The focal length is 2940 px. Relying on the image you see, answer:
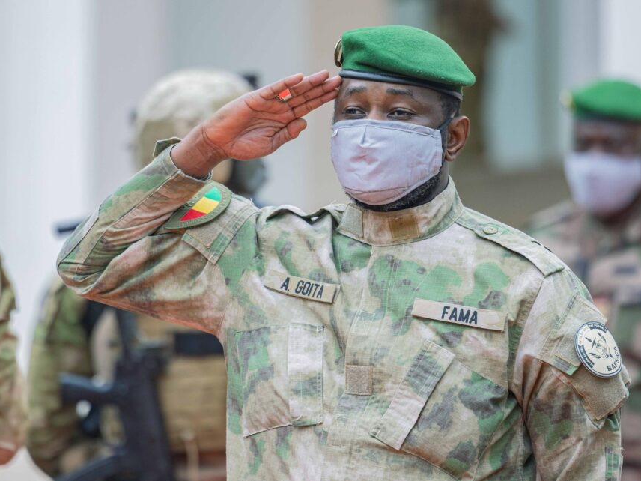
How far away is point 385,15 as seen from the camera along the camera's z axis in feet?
86.8

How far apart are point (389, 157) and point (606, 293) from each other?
6179 millimetres

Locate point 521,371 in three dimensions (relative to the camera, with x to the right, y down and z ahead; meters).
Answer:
(0.44, 0.29, 6.45)

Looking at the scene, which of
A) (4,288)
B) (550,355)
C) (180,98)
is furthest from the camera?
(180,98)

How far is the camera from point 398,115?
21.7 ft

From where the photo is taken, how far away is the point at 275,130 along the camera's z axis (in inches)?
267

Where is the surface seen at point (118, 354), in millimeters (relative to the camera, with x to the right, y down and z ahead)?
(-772, 434, 11226)

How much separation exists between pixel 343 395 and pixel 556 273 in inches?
21.6

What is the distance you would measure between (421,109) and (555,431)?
0.79m

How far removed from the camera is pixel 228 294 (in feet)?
22.6

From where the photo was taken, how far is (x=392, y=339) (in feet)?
21.5

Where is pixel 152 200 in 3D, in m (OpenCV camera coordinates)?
(-0.38, -0.09, 6.68)

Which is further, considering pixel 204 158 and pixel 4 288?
pixel 4 288

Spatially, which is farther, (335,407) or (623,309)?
(623,309)

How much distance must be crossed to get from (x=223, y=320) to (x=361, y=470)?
27.7 inches

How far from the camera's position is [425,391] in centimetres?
643

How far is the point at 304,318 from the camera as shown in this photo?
22.1 feet

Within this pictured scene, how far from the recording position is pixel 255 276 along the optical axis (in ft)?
22.5

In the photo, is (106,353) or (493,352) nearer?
(493,352)

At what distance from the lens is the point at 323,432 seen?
646 cm

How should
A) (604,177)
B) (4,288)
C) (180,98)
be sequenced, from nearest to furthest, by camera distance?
1. (4,288)
2. (180,98)
3. (604,177)

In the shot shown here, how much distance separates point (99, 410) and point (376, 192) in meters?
5.50

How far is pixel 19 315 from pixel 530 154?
22.0 m
